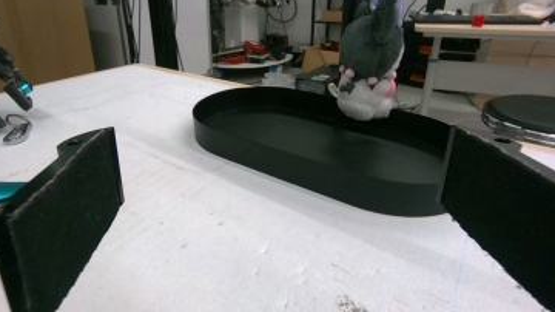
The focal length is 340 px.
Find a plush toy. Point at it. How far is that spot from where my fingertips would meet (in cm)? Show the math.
Where the fingertips would meet: pixel (270, 145), depth ≈ 11.2 cm
Plush toy: pixel (372, 37), depth ≈ 30.7 cm
Ahead = object depth - fingertip depth = 30.7 - 11.2 = 19.5 cm
Right of the fingertips ≈ 10.9 cm
Down from the fingertips ≈ -8.7 cm
Straight-line distance = √(ahead² + right² + down²) = √(19.5² + 10.9² + (-8.7)²) = 24.0 cm
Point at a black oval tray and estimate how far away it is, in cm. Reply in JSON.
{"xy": [278, 130], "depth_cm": 40.0}
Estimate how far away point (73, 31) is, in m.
2.003
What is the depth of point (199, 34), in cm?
275.4
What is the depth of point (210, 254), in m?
0.220
